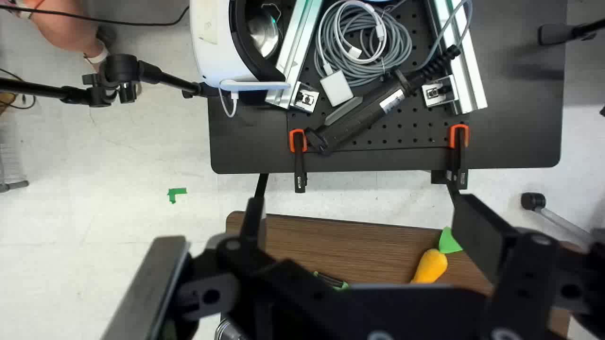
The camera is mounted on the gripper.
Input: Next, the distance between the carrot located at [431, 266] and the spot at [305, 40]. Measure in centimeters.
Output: 44.5 cm.
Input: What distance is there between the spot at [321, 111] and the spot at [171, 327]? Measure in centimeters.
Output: 54.7 cm.
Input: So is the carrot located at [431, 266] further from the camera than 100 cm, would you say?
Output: No.
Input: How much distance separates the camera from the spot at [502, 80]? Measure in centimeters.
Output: 59.3 cm.
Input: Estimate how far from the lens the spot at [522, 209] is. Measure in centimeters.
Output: 138.0 cm.
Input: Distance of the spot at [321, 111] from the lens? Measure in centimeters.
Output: 60.9 cm.
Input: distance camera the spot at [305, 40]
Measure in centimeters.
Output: 56.4 cm.
